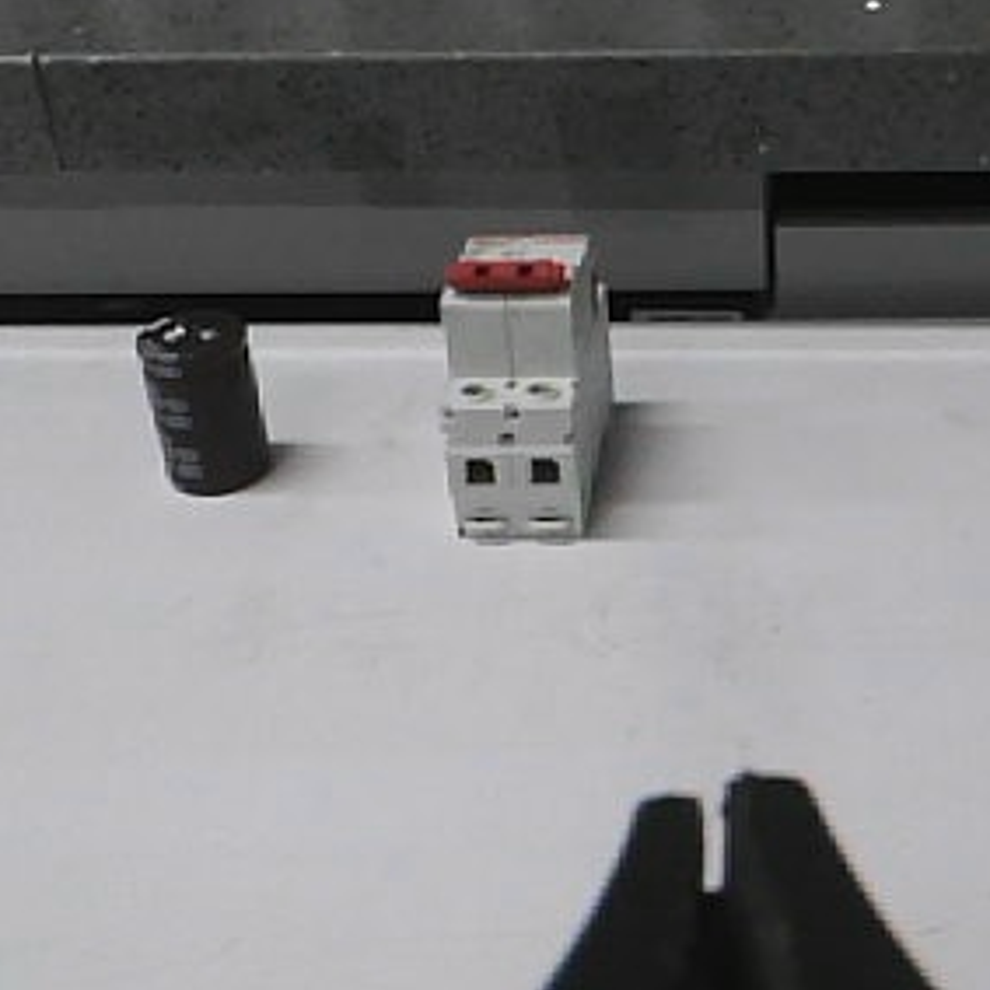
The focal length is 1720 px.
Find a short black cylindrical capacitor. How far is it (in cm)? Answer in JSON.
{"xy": [204, 400], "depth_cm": 48.2}
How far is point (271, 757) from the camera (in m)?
0.396
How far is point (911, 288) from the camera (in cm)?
57.8
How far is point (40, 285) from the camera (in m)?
0.599
